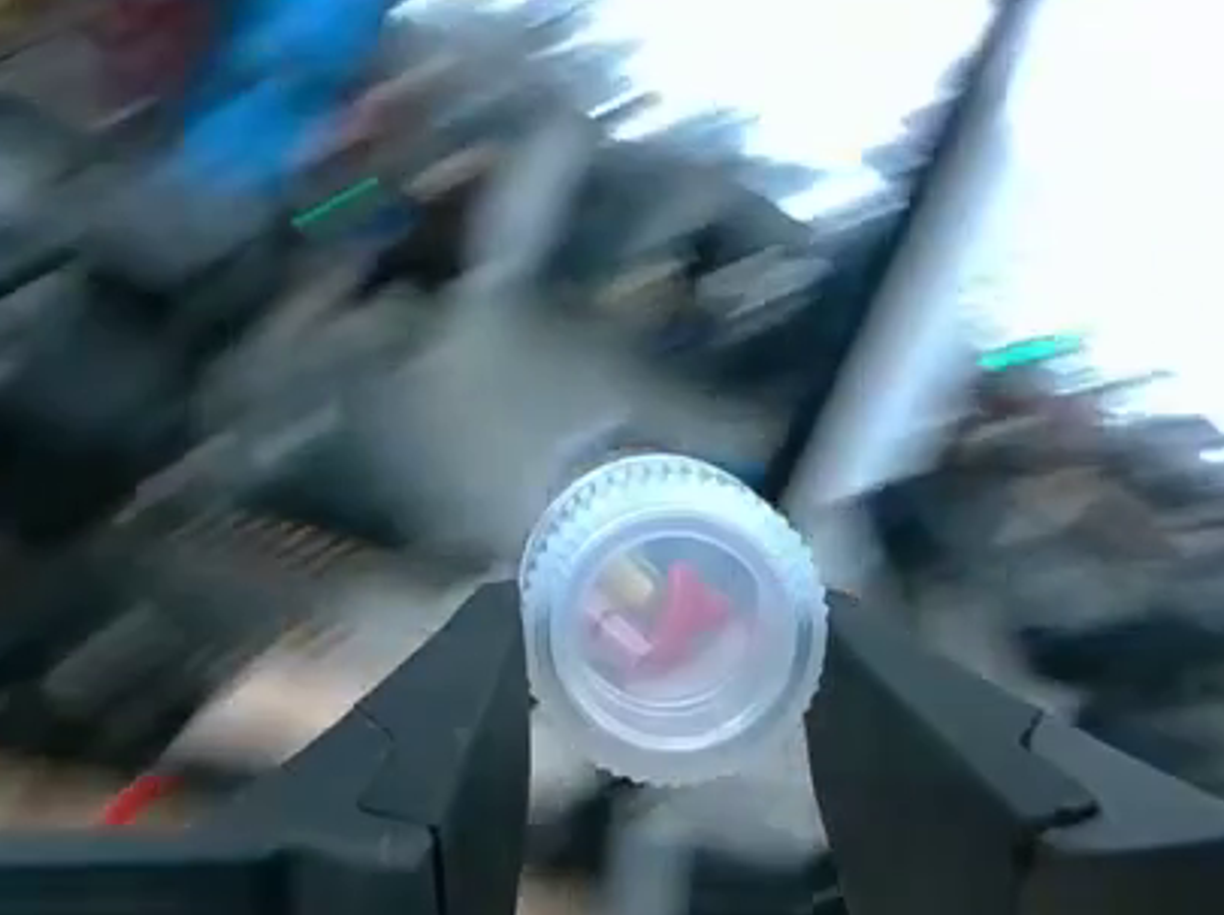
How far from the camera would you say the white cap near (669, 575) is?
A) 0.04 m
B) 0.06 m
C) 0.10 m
C) 0.10 m
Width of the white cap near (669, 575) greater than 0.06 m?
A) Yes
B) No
B) No
